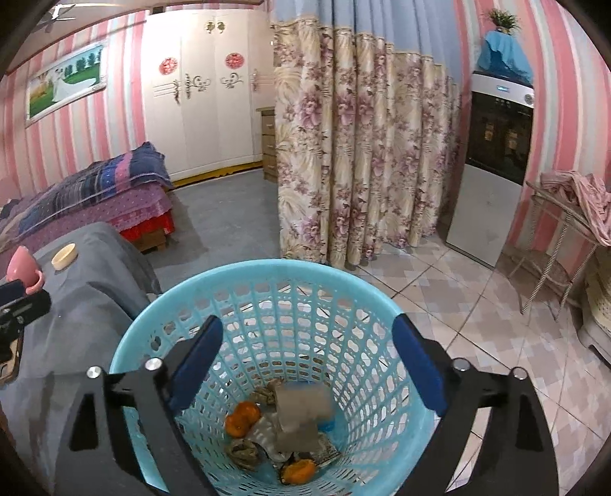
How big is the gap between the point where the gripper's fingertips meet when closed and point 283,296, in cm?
13.1

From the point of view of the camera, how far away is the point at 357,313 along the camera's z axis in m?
0.220

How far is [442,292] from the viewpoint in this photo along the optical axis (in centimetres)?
89.1

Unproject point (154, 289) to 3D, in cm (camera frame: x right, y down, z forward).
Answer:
(-38.6, 10.0, 50.6)

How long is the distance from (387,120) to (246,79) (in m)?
2.253

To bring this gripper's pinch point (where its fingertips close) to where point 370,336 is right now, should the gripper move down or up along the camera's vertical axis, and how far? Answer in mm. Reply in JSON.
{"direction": "down", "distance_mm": 46}

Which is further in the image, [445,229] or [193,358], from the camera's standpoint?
[445,229]

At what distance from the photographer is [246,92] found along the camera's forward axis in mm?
2178

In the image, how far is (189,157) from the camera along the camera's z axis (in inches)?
85.75

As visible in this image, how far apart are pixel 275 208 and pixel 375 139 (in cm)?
103.1

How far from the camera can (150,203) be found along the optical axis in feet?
3.216

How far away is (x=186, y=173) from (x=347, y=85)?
222.4cm

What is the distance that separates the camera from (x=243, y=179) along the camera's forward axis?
2312mm

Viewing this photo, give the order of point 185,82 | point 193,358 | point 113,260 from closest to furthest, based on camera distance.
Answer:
point 193,358
point 113,260
point 185,82

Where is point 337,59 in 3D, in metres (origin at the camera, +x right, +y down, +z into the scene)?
(0.094, -0.573, 0.528)

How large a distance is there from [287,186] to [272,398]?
23.30 inches

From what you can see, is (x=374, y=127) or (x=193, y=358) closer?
(x=193, y=358)

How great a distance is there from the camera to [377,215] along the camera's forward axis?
2.955 feet

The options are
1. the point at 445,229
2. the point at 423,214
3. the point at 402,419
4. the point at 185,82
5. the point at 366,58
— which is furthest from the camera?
the point at 185,82

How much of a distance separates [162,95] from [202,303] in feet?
8.380

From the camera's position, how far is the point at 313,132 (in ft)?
1.949

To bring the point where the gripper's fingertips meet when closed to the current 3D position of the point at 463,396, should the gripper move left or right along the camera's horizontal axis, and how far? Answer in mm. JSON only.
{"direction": "right", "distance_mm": 47}

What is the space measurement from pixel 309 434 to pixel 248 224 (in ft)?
4.381

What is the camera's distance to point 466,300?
0.837m

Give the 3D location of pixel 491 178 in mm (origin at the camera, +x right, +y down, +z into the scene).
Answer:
(912, -355, 851)

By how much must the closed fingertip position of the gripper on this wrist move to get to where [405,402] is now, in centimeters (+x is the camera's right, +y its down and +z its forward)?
(7.3, 7.7, 0.8)

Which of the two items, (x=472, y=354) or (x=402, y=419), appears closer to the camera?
(x=402, y=419)
